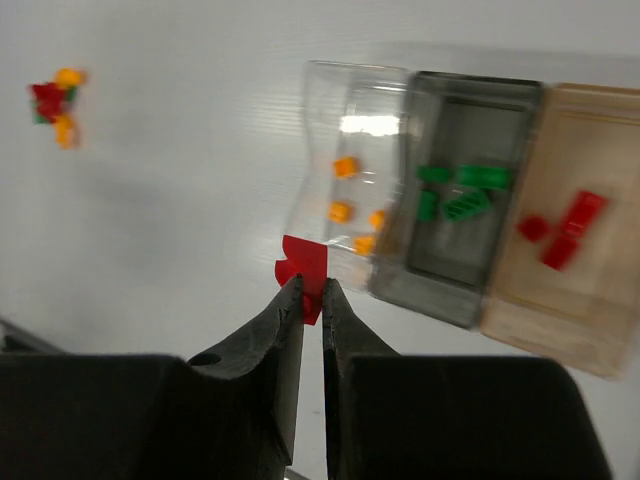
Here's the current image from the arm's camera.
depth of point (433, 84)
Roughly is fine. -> The image puts point (433, 84) at a depth of 264mm.
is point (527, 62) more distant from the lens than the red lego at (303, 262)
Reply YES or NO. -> YES.
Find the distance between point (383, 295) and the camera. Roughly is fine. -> Looking through the camera, point (383, 295) is about 291mm away.
